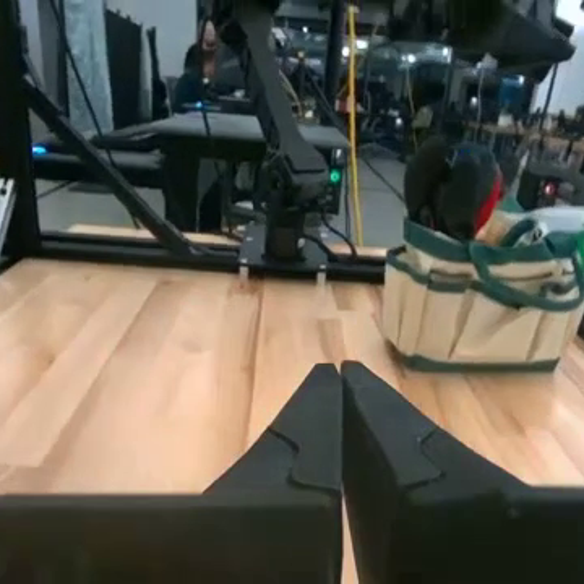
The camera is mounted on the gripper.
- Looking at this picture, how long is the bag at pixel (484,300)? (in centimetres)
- About 19.3 cm
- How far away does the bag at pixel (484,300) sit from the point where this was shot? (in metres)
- About 0.474 m
